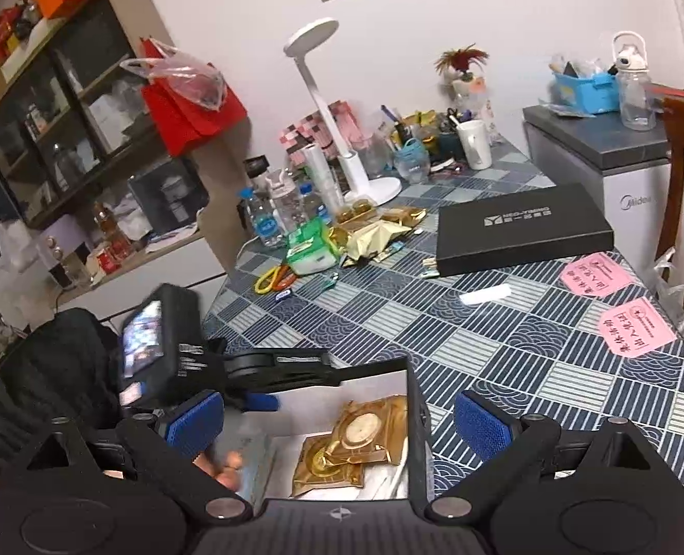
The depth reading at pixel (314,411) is 44.4 cm.
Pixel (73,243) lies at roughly 133.1 cm from the camera.
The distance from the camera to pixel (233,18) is 106.3 cm.
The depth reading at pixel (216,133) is 103.1 cm.
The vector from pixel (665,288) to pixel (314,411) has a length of 59.7 cm.
